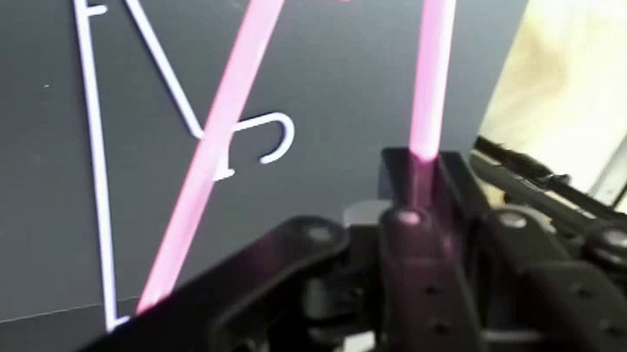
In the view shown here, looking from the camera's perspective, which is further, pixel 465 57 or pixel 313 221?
pixel 465 57

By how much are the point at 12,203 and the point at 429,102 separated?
436 mm

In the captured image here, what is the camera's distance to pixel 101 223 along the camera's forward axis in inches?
22.12

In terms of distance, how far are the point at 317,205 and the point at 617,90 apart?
2.40 m

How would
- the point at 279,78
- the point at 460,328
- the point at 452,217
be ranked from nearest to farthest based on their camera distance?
the point at 460,328 → the point at 452,217 → the point at 279,78

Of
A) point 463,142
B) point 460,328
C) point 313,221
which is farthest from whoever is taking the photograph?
point 463,142

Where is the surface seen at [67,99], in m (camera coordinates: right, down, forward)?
(-0.190, -0.060, 0.490)

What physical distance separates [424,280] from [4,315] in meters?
0.54

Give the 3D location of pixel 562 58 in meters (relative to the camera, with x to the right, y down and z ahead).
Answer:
(0.916, -0.433, 2.341)

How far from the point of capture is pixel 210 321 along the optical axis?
3.85 inches

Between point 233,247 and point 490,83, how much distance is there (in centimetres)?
39.5

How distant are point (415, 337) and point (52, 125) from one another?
1.518 ft

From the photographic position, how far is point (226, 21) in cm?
54.1

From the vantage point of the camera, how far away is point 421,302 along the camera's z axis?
0.10 m

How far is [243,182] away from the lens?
64.5 centimetres

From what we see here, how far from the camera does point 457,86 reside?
783 millimetres

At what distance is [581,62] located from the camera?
2.43 m

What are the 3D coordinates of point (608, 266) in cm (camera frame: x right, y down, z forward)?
(5.3, 1.6, 11.9)

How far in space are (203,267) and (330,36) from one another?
0.882ft

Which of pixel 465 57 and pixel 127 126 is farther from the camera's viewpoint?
pixel 465 57

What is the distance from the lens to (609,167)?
9.912 ft

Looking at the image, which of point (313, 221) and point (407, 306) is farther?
point (313, 221)

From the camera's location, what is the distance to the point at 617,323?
93mm
